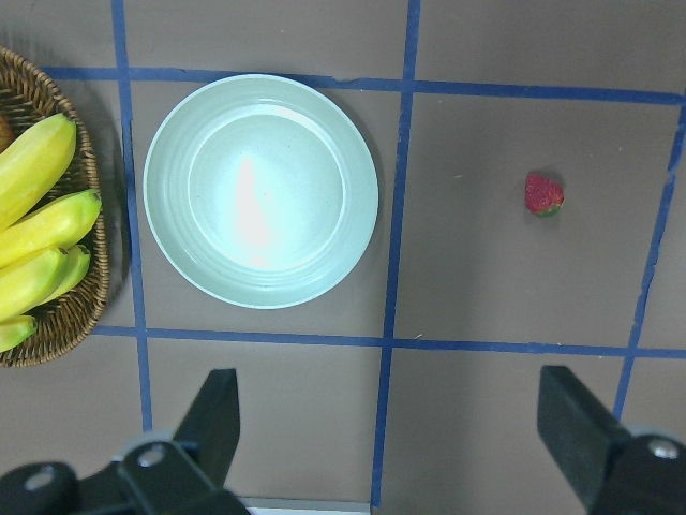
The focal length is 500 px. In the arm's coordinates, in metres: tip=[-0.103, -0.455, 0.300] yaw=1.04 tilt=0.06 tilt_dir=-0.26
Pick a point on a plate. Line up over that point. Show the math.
Plate: at (261, 188)
Where the gripper would land: (366, 216)
Gap right in the picture ≈ -0.092 m
Gap up in the picture ≈ 0.024 m
Picture right, in the arm's axes = (cos(yaw), sin(yaw)) = (cos(1.04), sin(1.04)) = (0.506, 0.862)
Picture up, in the arm's axes = (-sin(yaw), cos(yaw)) = (-0.862, 0.506)
Move = gap right · picture right + gap up · picture up = -0.092 · (0.506, 0.862) + 0.024 · (-0.862, 0.506) = (-0.067, -0.067) m
New position = tip + move = (-0.103, -0.455) + (-0.067, -0.067) = (-0.170, -0.522) m
Distance to move = √((-0.067)² + (-0.067)²) = 0.095 m
Lined up to begin with (within 0.02 m)? 0.095 ≥ 0.02, so no
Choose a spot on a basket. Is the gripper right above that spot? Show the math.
Basket: at (29, 96)
Where the gripper would land: (366, 216)
Gap right in the picture ≈ -0.276 m
Gap up in the picture ≈ 0.105 m
Picture right, in the arm's axes = (cos(yaw), sin(yaw)) = (cos(1.04), sin(1.04)) = (0.506, 0.862)
Picture up, in the arm's axes = (-sin(yaw), cos(yaw)) = (-0.862, 0.506)
Move = gap right · picture right + gap up · picture up = -0.276 · (0.506, 0.862) + 0.105 · (-0.862, 0.506) = (-0.230, -0.185) m
New position = tip + move = (-0.103, -0.455) + (-0.230, -0.185) = (-0.333, -0.640) m
Distance to move = √((-0.230)² + (-0.185)²) = 0.295 m
Lined up (within 0.02 m)? 0.295 ≥ 0.02, so no
